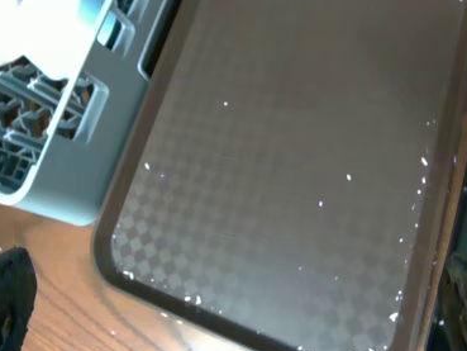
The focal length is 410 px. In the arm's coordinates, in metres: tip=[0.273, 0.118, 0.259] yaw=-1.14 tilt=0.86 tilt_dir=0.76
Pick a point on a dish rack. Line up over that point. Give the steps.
Dish rack: at (39, 164)
Going straight down, the gripper lands at: (348, 292)
Error right in the image ≈ -0.238 m
Error up in the image ≈ 0.100 m
Image right, in the arm's axes = (cos(yaw), sin(yaw)) = (cos(-1.14), sin(-1.14)) = (0.418, -0.909)
Image up, in the arm's axes = (-sin(yaw), cos(yaw)) = (0.909, 0.418)
Move = error right · image right + error up · image up = -0.238 · (0.418, -0.909) + 0.100 · (0.909, 0.418) = (-0.009, 0.258) m
New position = tip + move = (0.273, 0.118) + (-0.009, 0.258) = (0.264, 0.376) m
Distance to move = √((-0.009)² + 0.258²) = 0.258 m
Already lined up (within 0.02 m)? 0.258 ≥ 0.02, so no
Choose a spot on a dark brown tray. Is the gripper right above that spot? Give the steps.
Dark brown tray: at (301, 113)
Going straight down, the gripper lands at: (348, 292)
Error right in the image ≈ -0.028 m
Error up in the image ≈ 0.158 m
Image right, in the arm's axes = (cos(yaw), sin(yaw)) = (cos(-1.14), sin(-1.14)) = (0.418, -0.909)
Image up, in the arm's axes = (-sin(yaw), cos(yaw)) = (0.909, 0.418)
Move = error right · image right + error up · image up = -0.028 · (0.418, -0.909) + 0.158 · (0.909, 0.418) = (0.132, 0.091) m
New position = tip + move = (0.273, 0.118) + (0.132, 0.091) = (0.405, 0.209) m
Distance to move = √(0.132² + 0.091²) = 0.160 m
Lined up (within 0.02 m)? 0.160 ≥ 0.02, so no
